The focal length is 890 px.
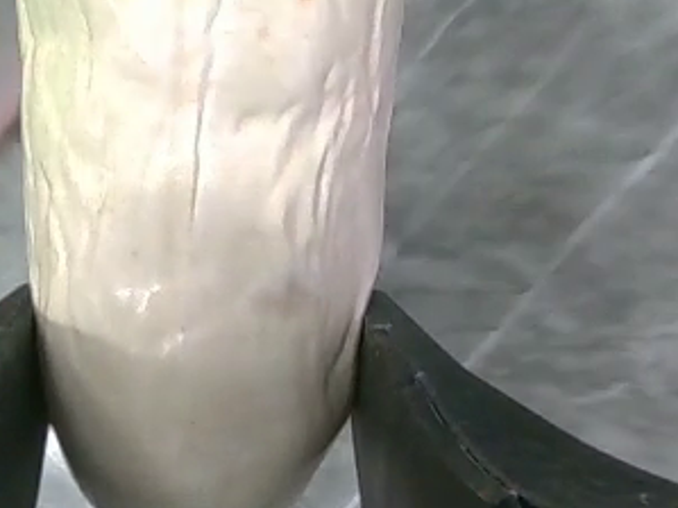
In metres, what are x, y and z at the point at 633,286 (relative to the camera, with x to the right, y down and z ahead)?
(0.089, 0.010, 0.283)

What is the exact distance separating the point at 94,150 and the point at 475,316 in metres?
0.19

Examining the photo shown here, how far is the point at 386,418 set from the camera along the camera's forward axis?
0.11 meters

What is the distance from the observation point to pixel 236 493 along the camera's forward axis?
12.9cm

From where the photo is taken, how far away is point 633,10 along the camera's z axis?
28.6cm

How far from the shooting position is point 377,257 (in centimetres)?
13.4

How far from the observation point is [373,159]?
0.12 meters

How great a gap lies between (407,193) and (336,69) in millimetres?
169

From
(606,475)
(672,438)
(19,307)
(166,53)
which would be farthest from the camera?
(672,438)

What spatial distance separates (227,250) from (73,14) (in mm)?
36

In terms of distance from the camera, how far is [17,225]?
0.917ft

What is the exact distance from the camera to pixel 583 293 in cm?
28.3

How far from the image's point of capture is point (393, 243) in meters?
0.28

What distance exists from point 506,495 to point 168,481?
68mm

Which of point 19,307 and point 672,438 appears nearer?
point 19,307

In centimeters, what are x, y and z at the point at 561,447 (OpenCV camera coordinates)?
(2.0, 1.8, 8.7)

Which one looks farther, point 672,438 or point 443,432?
point 672,438

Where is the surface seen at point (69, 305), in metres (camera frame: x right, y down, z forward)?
(-0.037, 0.007, 0.120)

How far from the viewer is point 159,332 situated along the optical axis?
0.12 m

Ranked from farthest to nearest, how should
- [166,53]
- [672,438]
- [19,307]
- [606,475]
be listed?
[672,438]
[19,307]
[166,53]
[606,475]

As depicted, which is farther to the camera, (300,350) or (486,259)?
(486,259)

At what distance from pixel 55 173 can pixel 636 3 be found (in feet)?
0.74
